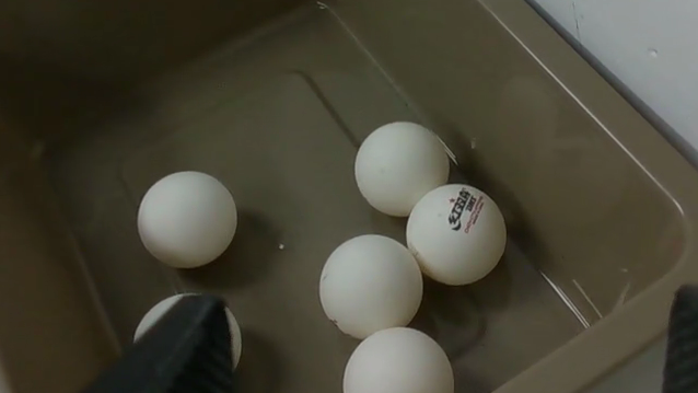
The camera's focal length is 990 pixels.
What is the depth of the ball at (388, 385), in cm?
34.5
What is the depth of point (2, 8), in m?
0.43
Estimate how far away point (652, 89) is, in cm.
34.0
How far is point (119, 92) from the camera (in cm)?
48.6
